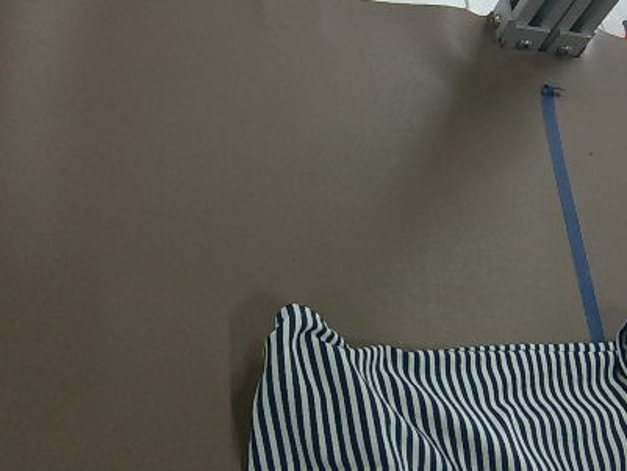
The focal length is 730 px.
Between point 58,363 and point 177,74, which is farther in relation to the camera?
point 177,74

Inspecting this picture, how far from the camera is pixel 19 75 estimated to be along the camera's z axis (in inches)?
16.38

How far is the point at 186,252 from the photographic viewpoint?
0.392 meters

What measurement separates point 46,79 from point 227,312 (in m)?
0.169

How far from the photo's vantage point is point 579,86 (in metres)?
0.510

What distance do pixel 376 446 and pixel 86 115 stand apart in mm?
239

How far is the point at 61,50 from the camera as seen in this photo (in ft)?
1.409

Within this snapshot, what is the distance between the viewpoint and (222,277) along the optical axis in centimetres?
39.1

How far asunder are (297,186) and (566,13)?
0.730 feet

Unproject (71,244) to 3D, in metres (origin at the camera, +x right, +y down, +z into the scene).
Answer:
(-0.123, 0.005, 0.380)

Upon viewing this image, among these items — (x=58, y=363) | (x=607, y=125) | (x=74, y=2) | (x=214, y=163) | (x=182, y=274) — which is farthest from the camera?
(x=607, y=125)

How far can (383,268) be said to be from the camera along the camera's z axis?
41.4cm

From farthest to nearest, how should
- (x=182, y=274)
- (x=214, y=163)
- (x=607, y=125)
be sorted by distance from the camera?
(x=607, y=125), (x=214, y=163), (x=182, y=274)

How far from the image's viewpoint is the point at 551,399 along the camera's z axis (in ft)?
1.296

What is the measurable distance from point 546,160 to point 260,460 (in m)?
0.268

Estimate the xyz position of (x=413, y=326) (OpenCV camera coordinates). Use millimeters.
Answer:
(56, 51, 404)

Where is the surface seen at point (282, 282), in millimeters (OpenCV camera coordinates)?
(-17, 25, 397)

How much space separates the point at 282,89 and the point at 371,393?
7.71 inches

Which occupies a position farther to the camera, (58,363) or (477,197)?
(477,197)

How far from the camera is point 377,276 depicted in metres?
0.411

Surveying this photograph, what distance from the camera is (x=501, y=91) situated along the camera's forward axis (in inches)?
19.32

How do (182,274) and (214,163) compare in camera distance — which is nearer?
(182,274)

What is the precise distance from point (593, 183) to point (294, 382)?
0.249 meters
